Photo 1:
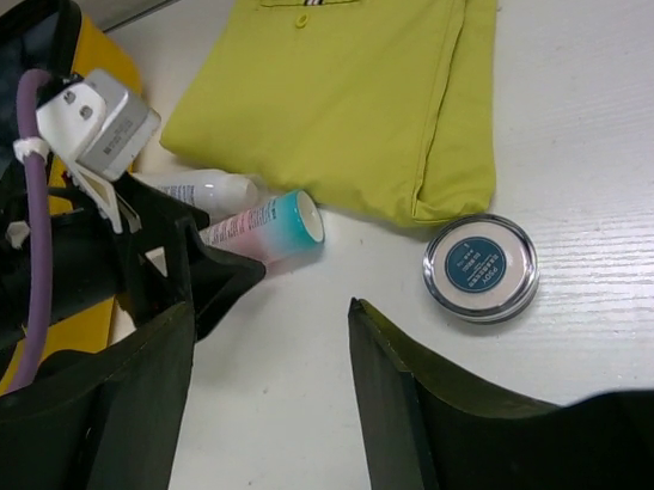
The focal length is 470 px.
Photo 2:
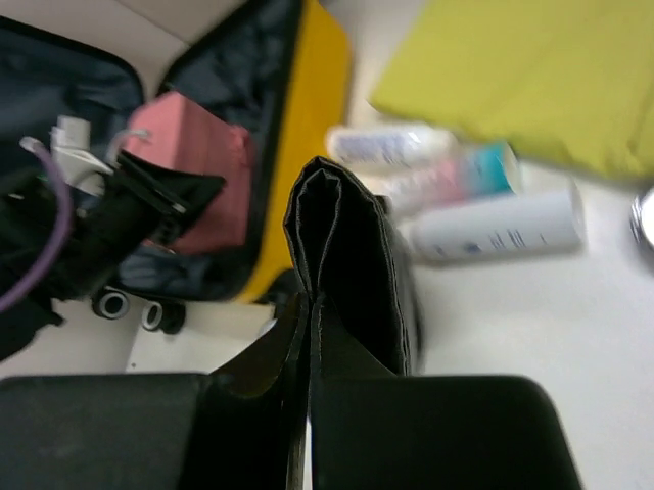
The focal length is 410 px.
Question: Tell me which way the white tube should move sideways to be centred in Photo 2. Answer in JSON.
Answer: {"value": "left"}

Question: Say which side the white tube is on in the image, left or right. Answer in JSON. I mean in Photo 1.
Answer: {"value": "left"}

